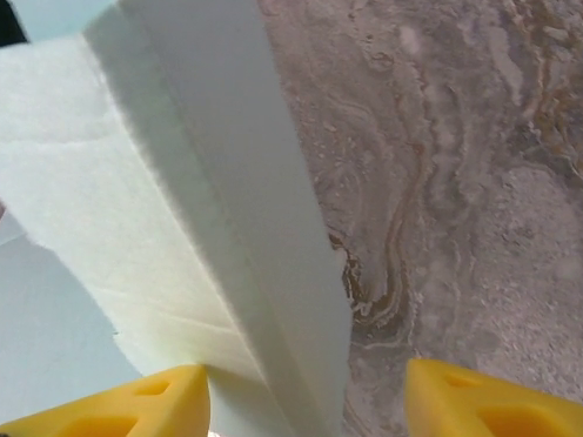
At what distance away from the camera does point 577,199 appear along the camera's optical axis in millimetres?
239

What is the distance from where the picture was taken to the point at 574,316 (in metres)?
0.22

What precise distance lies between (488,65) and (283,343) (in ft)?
0.91

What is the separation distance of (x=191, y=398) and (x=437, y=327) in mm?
189

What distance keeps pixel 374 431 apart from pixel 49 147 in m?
0.22

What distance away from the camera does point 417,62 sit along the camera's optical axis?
0.33 m

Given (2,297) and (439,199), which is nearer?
(2,297)

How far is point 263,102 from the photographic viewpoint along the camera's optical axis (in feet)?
0.28

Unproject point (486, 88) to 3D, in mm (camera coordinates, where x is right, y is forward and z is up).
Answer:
(126, 292, 84)

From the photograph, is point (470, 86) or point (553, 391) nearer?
point (553, 391)

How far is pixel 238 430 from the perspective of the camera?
4.32 inches

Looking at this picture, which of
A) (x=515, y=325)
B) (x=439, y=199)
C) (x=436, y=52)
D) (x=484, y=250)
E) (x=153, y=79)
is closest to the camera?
(x=153, y=79)

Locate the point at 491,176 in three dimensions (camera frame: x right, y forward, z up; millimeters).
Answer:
(117, 265, 24)

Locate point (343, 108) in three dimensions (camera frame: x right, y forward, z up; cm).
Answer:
(3.9, 33.7, 8.1)

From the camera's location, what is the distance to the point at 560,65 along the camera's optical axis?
27.6 centimetres

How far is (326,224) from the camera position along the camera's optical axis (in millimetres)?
300

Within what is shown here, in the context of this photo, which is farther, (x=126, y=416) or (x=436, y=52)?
(x=436, y=52)

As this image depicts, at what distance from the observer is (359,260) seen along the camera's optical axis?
279 mm

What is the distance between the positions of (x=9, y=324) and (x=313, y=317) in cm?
14.9

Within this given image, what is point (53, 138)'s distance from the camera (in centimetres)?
6.2

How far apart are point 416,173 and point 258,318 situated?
0.23 m

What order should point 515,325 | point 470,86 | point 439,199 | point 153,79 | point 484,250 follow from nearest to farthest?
point 153,79, point 515,325, point 484,250, point 439,199, point 470,86
